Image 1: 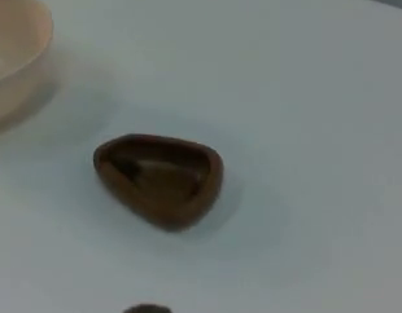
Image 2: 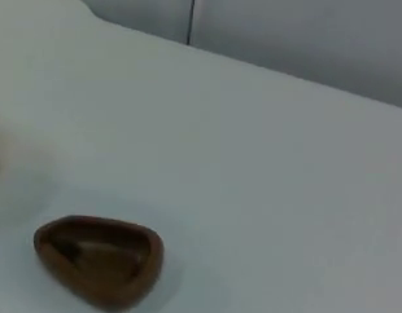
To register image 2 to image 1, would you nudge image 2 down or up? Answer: Up.
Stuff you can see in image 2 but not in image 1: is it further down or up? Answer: Up.
